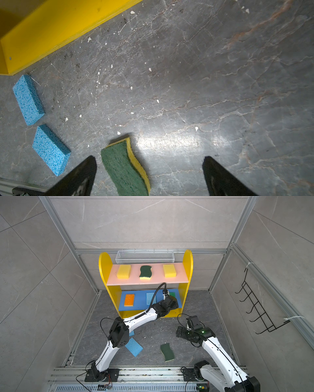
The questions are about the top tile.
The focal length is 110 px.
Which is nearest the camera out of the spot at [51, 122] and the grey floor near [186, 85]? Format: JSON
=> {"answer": "grey floor near [186, 85]"}
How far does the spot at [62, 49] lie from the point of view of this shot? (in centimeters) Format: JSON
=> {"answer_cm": 27.2}
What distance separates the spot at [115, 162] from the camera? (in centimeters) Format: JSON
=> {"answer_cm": 22.0}
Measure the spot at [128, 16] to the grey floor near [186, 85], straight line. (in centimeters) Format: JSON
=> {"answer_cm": 16.5}
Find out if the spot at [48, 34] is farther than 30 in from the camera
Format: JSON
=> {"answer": false}
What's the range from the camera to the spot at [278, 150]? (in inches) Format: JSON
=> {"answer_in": 6.1}
